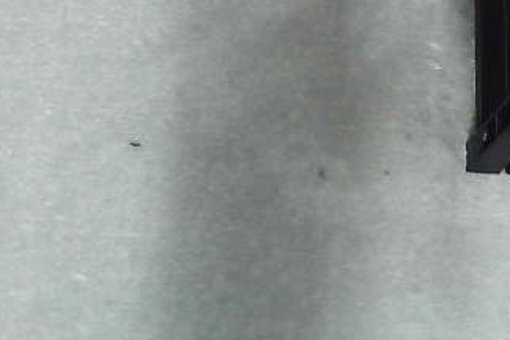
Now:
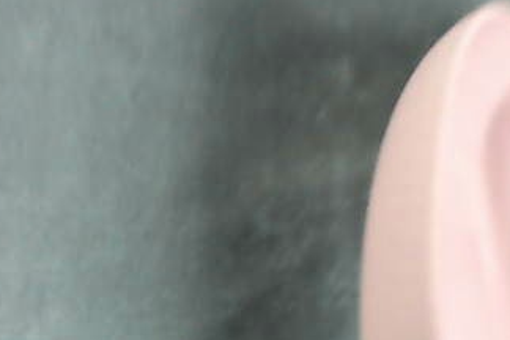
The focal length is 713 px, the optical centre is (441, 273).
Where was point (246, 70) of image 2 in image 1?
out of view
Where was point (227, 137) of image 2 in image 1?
out of view
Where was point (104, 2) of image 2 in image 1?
out of view
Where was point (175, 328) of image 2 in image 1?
out of view
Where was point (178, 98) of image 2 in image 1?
out of view
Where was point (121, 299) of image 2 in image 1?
out of view
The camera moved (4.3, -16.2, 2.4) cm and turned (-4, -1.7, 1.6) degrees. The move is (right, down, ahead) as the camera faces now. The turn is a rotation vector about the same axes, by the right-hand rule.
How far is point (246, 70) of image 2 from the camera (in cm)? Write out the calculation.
Match in image 1: out of view, so can't triangulate
Depth by eye ≈ 30.3 cm
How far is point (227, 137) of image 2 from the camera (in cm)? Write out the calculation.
Match in image 1: out of view, so can't triangulate
Depth by eye ≈ 29.7 cm
